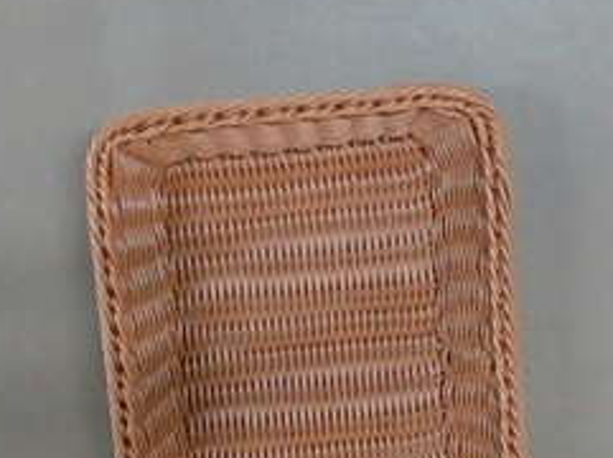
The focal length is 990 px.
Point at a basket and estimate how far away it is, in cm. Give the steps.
Pixel: (306, 253)
Edges: (111, 394), (513, 357)
Span in the image = √((513 - 111)² + (394 - 357)²) = 404 px
Physical span ≈ 23.9 cm
Depth = focal length · physical span / span in the image = 990 · 23.9 / 404 = 58.6 cm
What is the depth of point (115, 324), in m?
0.577
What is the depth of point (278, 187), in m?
0.626
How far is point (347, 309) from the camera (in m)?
0.636
